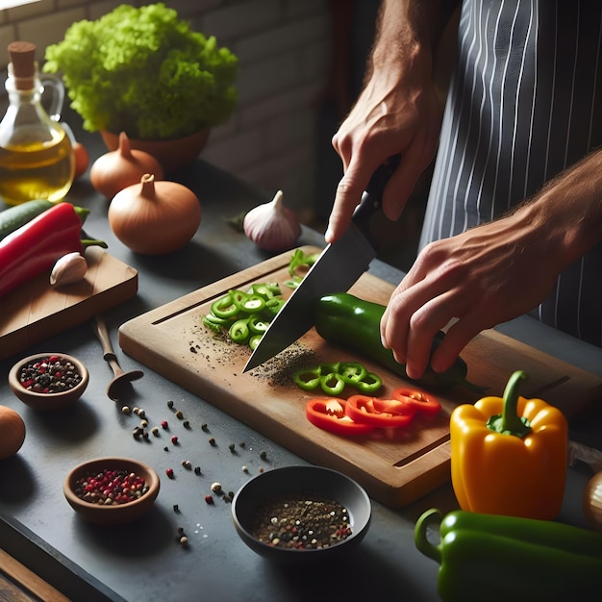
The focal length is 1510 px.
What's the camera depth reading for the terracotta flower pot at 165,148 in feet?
The range from the camera to the terracotta flower pot at 165,148 is 5.8 feet.
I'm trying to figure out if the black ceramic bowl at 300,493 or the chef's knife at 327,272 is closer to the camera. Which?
Weighing the black ceramic bowl at 300,493 against the chef's knife at 327,272 for camera distance, the nearer is the black ceramic bowl.
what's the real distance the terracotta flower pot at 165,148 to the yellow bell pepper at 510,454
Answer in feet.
The distance from the terracotta flower pot at 165,148 to the yellow bell pepper at 510,454 is 2.4 feet.
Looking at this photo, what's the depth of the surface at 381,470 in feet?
The distance from the camera to the surface at 381,470 comes out to 4.2 feet.
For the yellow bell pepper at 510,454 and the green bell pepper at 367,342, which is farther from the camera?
Of the yellow bell pepper at 510,454 and the green bell pepper at 367,342, the more distant from the viewpoint is the green bell pepper.
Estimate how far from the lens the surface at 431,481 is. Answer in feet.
The scene depth at the surface at 431,481 is 4.2 feet.
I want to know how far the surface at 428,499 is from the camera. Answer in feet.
In camera coordinates, the surface at 428,499 has a depth of 4.2 feet.
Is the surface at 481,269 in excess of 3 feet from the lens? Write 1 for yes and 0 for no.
1
